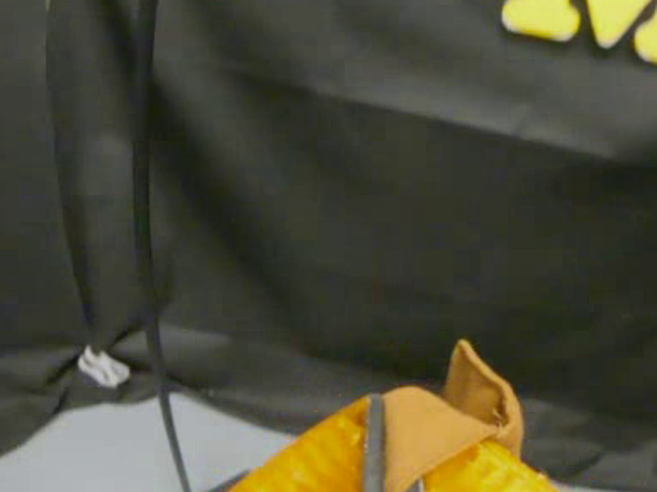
Between the spot at pixel column 165, row 258 and the spot at pixel column 162, row 124, which is at greater depth? Format: JSON -> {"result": "spot at pixel column 165, row 258"}
What is the distance between the camera and the spot at pixel column 409, row 469? In cm, please. Format: JSON -> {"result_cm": 10.7}
Is the spot at pixel column 253, row 201 out past 40 cm from the camera? Format: JSON -> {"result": true}
For the log: distance between the spot at pixel column 428, row 350 and the spot at pixel column 409, row 469? In cm, please. Format: JSON -> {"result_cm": 86.2}
I want to know how far the spot at pixel column 428, row 350 is from the camera. In cm, please. Format: JSON -> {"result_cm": 93.9}
